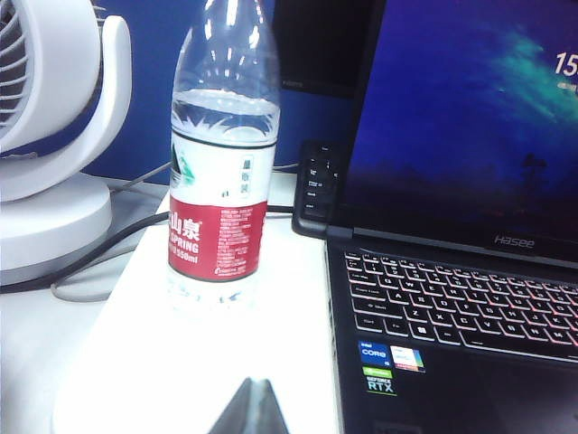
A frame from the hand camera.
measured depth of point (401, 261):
36.7 cm
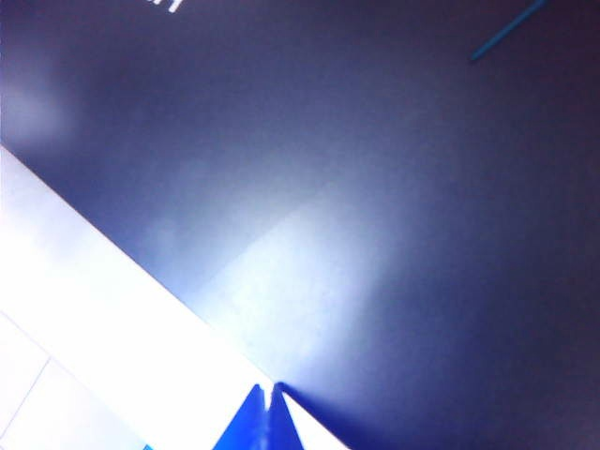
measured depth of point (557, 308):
8.9 cm
